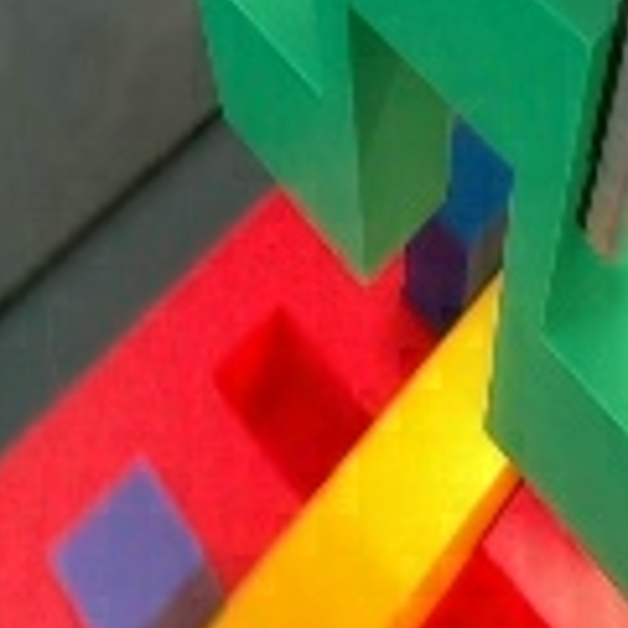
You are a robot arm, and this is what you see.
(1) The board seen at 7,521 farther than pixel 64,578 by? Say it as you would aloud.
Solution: sixty-eight millimetres
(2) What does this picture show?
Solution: It shows a close-up of coloured blocky pieces, in red, yellow, green and bluish purple, fitted or stacked together on a grey surface.
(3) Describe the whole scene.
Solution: Brightly coloured blocky pieces sit together on a dark grey surface, seen close up at an angle. A flat red piece with a rectangular hole lies underneath, with a yellow bar across it and a green piece with notches at the upper right. Blue and purple blocks show at the lower left and behind the green piece.
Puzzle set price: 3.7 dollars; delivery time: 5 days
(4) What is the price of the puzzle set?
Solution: 3.7 dollars
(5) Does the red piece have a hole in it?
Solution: Yes, it does.
